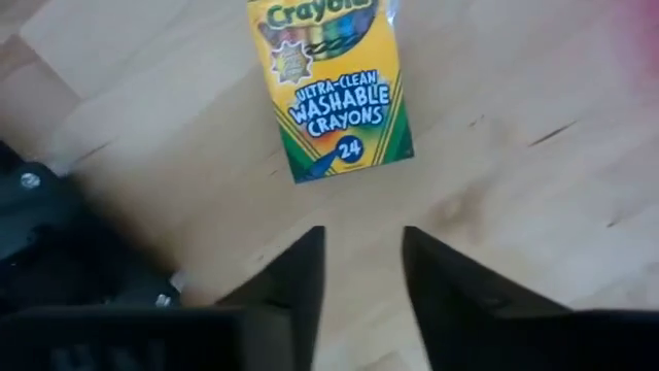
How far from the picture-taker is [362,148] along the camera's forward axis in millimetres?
188

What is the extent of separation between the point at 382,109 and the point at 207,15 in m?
0.113

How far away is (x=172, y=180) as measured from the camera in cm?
22.1

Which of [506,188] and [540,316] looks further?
[506,188]

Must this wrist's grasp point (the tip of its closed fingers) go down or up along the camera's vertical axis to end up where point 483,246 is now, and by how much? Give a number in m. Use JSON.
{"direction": "down", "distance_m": 0.023}

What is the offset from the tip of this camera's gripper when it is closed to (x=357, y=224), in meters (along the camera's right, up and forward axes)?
(0.008, -0.006, 0.126)

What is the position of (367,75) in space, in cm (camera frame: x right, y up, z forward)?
(1.8, 5.9, 17.4)

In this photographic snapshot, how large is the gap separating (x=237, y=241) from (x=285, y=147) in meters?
0.089

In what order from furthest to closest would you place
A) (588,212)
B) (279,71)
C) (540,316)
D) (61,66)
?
1. (588,212)
2. (61,66)
3. (279,71)
4. (540,316)

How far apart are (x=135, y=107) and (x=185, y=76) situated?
0.038 m

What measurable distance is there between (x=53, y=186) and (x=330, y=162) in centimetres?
16.8

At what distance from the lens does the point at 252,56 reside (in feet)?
0.644

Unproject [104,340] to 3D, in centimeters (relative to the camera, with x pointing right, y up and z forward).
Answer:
(-2.4, -1.6, 3.5)

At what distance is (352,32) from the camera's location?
16.7cm

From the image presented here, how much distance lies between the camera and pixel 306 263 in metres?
0.079

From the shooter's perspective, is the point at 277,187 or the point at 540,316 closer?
the point at 540,316

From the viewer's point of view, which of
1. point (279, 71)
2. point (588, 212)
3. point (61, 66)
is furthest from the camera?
point (588, 212)

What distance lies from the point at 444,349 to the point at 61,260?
0.724ft

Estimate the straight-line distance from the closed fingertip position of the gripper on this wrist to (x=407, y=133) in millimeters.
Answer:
97

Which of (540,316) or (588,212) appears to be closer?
(540,316)

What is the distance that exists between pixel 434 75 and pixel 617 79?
0.381ft

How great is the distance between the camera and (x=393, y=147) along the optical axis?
0.188 metres

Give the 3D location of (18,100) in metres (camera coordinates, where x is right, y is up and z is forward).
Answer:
(-0.191, 0.054, 0.201)

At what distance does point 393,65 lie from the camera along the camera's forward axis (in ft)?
0.570

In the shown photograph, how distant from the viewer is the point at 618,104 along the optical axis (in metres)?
0.212

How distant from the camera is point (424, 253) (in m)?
0.085

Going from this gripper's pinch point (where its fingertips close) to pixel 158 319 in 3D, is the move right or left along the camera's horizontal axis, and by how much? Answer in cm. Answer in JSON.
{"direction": "left", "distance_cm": 2.9}
